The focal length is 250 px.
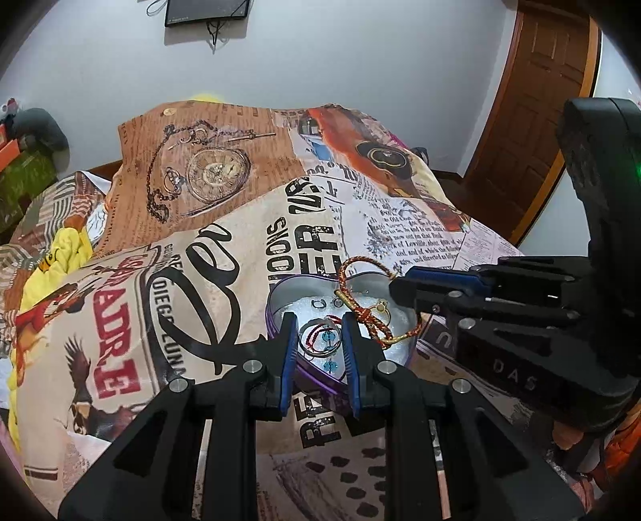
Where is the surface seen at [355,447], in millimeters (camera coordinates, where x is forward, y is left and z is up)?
(106, -20, -105)

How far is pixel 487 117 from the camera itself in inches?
56.45

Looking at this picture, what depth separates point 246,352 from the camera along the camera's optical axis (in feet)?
0.51

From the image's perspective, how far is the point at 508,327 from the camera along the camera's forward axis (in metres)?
0.07

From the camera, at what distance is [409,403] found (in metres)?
0.06

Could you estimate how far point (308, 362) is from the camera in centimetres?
12.0

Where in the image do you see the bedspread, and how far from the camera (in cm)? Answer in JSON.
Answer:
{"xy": [224, 249], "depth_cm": 23.7}

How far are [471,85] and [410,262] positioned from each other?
6.566 ft

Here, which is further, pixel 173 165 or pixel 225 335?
pixel 173 165

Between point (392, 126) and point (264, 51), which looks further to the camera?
point (392, 126)

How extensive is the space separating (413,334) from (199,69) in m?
1.37

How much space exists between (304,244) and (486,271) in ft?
0.50

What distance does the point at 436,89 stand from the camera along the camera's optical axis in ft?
4.19

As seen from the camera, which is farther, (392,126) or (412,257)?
(392,126)

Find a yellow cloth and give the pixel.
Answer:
[68, 245]

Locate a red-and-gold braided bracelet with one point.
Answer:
[361,311]

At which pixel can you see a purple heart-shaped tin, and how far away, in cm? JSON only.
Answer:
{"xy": [281, 295], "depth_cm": 15.9}

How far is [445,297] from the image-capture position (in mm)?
109

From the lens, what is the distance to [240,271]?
218mm

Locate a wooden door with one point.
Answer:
(541,100)

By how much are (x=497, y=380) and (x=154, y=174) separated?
1.717 feet

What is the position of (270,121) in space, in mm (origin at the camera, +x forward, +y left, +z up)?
(604, 141, 384)
